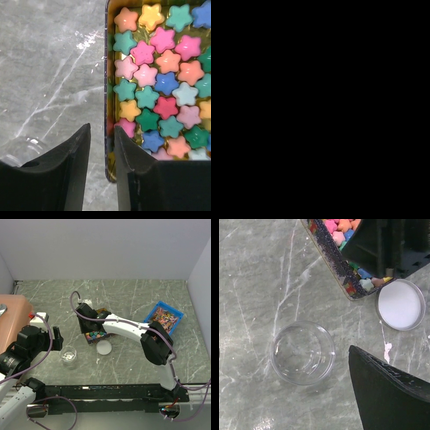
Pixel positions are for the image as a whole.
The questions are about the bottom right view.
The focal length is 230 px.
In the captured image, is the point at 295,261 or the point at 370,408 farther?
the point at 295,261

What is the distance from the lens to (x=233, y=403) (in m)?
0.311

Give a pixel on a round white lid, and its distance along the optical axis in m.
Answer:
[400, 304], 0.402 m

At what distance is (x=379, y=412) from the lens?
0.102 m

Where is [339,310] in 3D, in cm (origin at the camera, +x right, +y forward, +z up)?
(2.2, 37.2, 2.2)

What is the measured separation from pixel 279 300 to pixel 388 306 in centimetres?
18.0

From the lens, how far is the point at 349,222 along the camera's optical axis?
1.231 feet

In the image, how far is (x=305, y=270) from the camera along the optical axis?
0.362 meters

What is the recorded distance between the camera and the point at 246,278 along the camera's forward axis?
334mm

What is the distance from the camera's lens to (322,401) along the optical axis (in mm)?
349

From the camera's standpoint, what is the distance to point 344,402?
359 mm

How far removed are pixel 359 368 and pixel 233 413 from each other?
25.5 centimetres

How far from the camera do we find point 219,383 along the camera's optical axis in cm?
30.8

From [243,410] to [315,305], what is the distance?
0.618 ft

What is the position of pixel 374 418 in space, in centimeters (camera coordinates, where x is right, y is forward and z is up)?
(2.2, 10.7, -4.2)

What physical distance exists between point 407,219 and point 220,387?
0.981ft

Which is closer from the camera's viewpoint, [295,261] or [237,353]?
[237,353]

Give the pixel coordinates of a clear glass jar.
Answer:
(302, 352)
